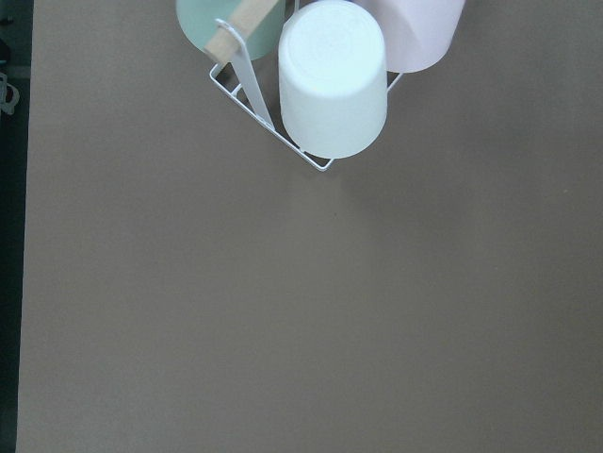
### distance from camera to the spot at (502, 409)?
That's 38.2cm.

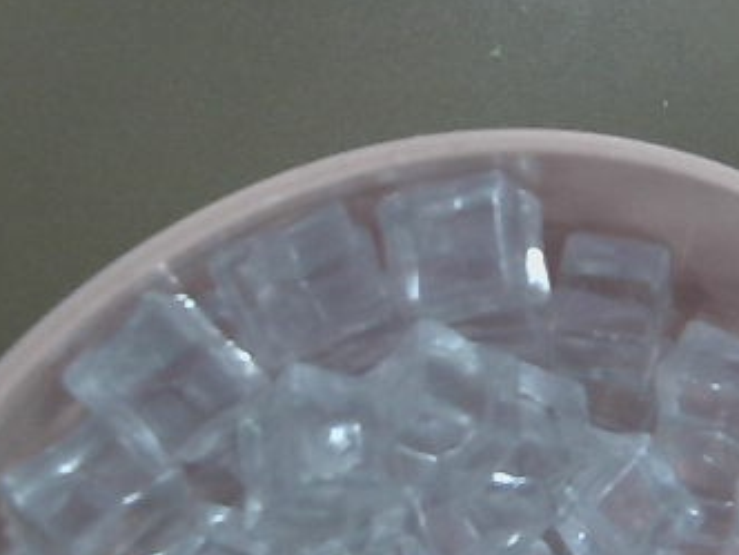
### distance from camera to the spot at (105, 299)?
That's 16.1cm.

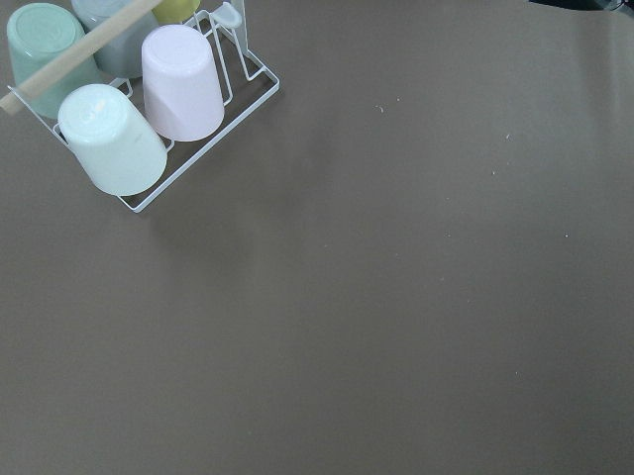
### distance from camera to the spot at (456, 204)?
That's 55.9cm.

